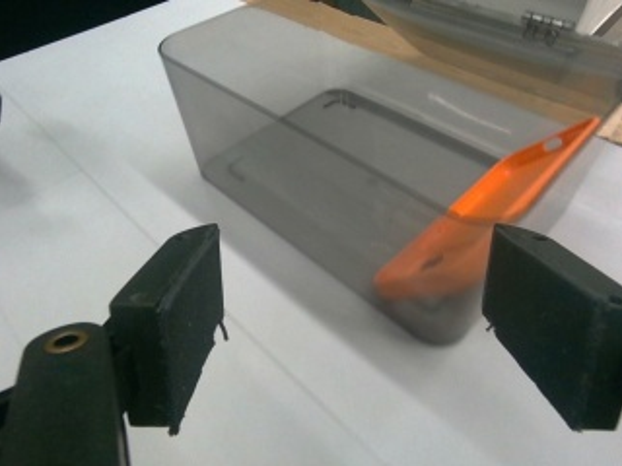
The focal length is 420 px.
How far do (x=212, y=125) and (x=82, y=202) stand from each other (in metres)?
0.132

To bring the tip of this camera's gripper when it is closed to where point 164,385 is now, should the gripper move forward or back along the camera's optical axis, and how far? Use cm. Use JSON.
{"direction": "back", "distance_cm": 4.1}

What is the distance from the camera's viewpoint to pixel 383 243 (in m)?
0.194

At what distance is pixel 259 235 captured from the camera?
28.2 cm

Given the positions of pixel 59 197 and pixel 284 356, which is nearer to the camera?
pixel 284 356

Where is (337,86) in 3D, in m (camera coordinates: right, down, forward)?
(0.025, -0.137, 0.394)

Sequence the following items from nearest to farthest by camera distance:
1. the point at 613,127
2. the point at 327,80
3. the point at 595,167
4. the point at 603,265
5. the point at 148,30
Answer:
the point at 613,127 < the point at 603,265 < the point at 595,167 < the point at 327,80 < the point at 148,30

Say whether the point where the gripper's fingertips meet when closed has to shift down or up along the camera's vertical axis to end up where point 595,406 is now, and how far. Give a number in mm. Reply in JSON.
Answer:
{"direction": "down", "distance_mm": 23}

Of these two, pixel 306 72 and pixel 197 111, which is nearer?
pixel 197 111

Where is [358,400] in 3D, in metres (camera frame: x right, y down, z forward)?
(0.024, 0.083, 0.208)

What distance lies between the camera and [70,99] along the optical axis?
405 millimetres

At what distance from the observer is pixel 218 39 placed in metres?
0.282

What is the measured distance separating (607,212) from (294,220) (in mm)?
210

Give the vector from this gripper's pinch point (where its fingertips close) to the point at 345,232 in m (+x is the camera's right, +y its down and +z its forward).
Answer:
(0.007, -0.007, 0.100)

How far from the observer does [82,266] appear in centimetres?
27.3

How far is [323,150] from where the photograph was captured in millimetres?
181

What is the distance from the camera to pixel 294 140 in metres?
0.194

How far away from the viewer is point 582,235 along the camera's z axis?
0.874 feet

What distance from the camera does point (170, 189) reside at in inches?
12.47

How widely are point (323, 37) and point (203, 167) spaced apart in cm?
15.6

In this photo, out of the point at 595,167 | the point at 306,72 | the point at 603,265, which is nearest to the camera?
the point at 603,265

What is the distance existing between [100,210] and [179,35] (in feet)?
0.443

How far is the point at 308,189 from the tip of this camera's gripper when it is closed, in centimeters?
10.6

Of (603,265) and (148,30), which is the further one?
(148,30)

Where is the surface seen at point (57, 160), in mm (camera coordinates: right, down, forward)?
(-207, -60, 346)

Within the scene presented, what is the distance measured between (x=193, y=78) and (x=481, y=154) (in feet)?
0.707

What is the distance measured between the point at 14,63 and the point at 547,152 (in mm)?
530
